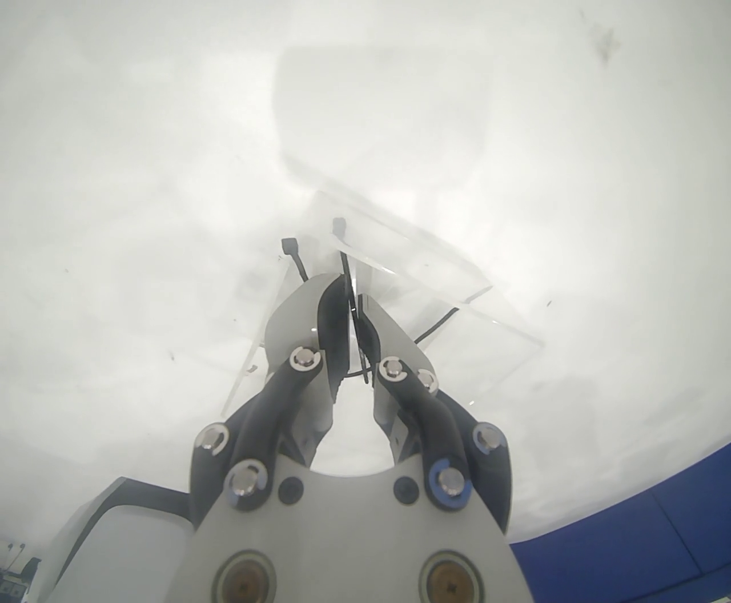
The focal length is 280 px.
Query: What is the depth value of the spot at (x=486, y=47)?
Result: 8.1 cm, roughly.
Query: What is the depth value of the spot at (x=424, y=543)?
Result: 5.0 cm, roughly.
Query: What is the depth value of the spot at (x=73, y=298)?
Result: 13.0 cm, roughly.
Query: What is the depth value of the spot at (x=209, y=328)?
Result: 14.4 cm, roughly.
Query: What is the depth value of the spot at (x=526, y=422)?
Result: 20.5 cm, roughly.
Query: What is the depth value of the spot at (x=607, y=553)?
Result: 35.7 cm, roughly.
